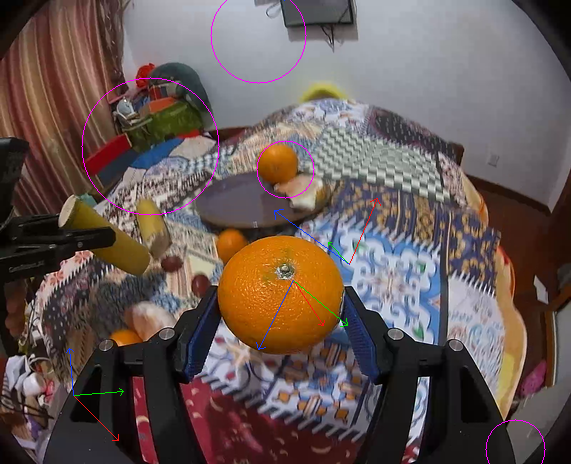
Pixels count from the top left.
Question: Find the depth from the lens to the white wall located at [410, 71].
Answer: 820 mm.

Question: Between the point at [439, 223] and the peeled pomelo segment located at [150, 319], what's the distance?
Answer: 331 mm.

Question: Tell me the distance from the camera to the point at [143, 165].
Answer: 850 mm.

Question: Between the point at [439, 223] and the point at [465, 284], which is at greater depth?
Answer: The point at [439, 223].

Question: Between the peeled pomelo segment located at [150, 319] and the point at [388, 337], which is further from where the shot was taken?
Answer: The peeled pomelo segment located at [150, 319].

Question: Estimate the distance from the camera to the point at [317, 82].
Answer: 1104 mm.

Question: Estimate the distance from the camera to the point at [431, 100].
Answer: 888 mm.

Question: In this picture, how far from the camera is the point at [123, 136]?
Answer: 872 mm.

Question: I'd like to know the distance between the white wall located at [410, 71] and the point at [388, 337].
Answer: 1425 mm.

